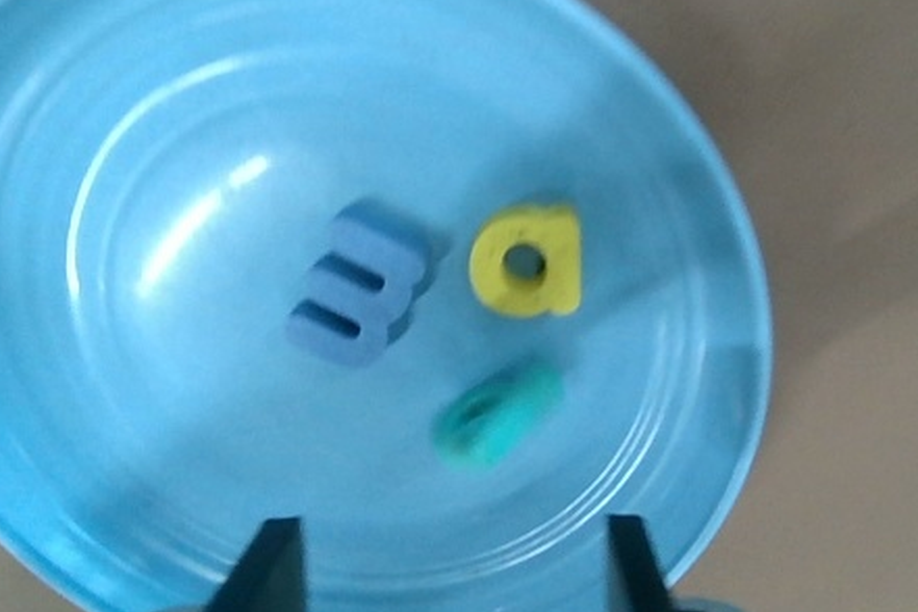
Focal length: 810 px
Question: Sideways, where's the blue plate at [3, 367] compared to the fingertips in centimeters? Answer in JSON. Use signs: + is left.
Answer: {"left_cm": 11.1}

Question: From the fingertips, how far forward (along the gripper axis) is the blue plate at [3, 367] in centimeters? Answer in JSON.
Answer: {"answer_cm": 3.2}

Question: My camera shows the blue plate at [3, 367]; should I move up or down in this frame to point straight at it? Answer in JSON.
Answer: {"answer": "up"}

